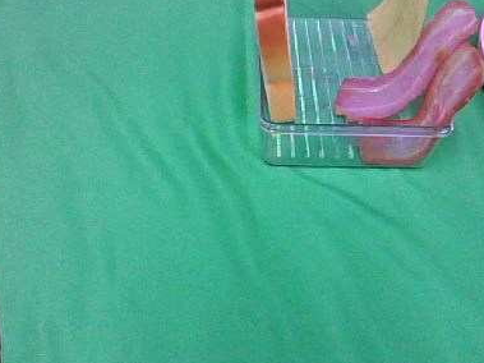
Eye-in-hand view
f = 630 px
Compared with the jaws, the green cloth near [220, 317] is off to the left.
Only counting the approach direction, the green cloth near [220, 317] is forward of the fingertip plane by 22.1 cm.
